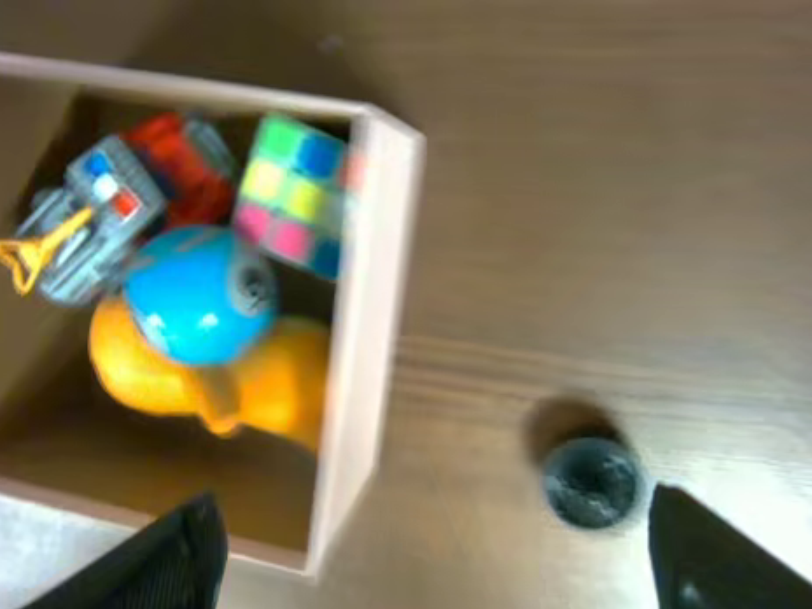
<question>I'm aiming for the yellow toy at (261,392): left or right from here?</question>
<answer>To reach the yellow toy at (261,392), the hand has to go left.</answer>
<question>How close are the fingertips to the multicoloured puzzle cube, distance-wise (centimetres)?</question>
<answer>The gap from the gripper tips to the multicoloured puzzle cube is around 18.2 cm.</answer>
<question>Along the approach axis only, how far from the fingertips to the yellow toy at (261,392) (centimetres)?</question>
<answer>Looking down the gripper's axis, the fingertips are behind the yellow toy at (261,392) by 14.5 cm.</answer>
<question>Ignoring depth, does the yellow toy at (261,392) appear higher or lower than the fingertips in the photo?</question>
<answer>In the photo, the yellow toy at (261,392) appears higher than the fingertips.</answer>
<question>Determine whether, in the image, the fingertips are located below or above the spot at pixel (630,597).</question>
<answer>In the image, the fingertips are above the spot at pixel (630,597).</answer>
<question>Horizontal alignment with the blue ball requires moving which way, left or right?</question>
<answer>To center on the blue ball, the arm must translate left.</answer>
